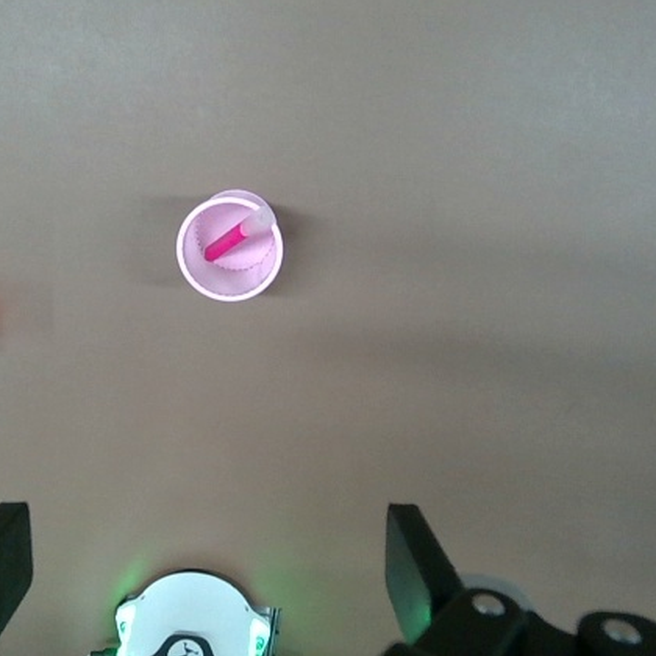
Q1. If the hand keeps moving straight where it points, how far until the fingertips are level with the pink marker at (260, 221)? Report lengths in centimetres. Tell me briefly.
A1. Estimated 35.6cm.

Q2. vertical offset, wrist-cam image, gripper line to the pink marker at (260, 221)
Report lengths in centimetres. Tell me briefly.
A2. Roughly 10.9cm up.

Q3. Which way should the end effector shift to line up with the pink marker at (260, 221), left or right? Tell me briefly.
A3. It's right for the pink marker at (260, 221).

